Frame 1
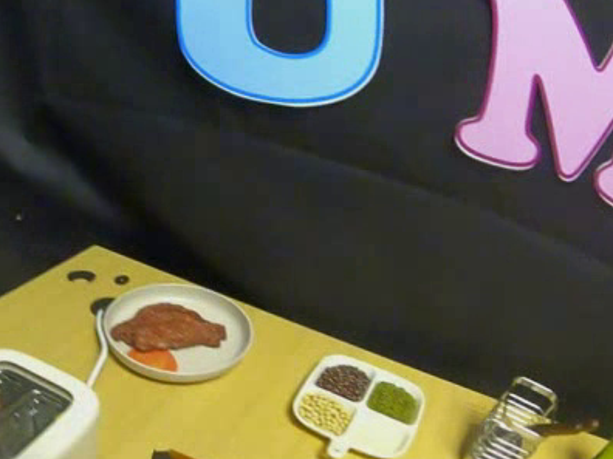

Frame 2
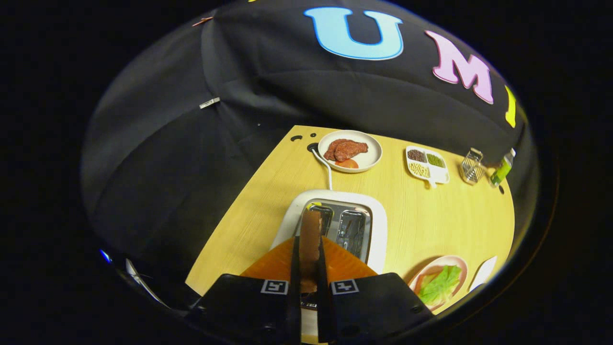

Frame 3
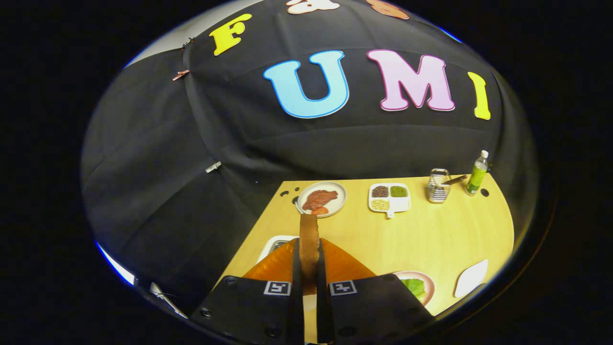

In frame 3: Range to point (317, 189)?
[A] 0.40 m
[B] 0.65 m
B

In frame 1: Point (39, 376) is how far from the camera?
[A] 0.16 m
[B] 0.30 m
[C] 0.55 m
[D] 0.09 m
B

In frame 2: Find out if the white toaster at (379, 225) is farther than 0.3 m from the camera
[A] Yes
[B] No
B

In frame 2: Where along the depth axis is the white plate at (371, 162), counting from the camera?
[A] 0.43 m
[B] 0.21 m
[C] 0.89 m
A

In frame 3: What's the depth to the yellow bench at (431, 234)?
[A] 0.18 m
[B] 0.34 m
B

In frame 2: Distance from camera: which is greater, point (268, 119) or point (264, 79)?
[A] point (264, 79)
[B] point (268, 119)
B

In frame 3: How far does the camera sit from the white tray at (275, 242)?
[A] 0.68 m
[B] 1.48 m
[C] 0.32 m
C

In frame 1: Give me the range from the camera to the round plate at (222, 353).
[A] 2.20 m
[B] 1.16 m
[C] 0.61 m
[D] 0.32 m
C

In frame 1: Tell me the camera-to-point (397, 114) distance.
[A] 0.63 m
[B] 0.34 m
A

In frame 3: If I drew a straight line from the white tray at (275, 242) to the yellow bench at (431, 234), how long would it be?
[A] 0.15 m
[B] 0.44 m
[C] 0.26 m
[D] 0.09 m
B

